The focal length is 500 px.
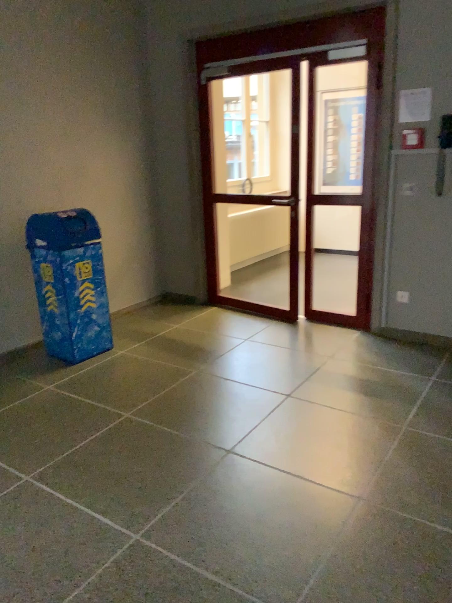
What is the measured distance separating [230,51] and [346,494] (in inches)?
141

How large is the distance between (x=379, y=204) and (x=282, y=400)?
1.73 metres

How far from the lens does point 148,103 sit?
466 cm

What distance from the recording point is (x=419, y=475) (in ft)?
7.54

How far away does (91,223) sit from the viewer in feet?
12.0

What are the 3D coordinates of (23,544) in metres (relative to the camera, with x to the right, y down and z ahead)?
(-0.80, 0.99, 1.98)

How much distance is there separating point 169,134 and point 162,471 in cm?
333

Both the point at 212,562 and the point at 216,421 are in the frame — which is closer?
the point at 212,562

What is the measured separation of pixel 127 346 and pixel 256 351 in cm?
104

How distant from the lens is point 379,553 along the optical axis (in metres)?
1.86

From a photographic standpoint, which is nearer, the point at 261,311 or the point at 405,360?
the point at 405,360

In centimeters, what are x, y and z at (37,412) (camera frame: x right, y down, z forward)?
(-113, 71, 299)

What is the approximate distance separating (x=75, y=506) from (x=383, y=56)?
3.39 metres

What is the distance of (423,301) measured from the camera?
376 centimetres

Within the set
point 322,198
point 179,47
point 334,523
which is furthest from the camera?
point 179,47

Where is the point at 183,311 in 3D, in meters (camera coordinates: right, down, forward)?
(-0.40, 0.15, 4.77)

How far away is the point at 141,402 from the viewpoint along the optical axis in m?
3.06

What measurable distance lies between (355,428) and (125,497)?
49.4 inches

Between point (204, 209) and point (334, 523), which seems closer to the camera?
point (334, 523)

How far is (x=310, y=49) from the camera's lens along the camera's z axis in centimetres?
378

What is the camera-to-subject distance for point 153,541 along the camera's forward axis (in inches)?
77.2

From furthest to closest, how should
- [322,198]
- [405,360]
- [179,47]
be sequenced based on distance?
[179,47]
[322,198]
[405,360]

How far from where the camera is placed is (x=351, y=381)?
127 inches
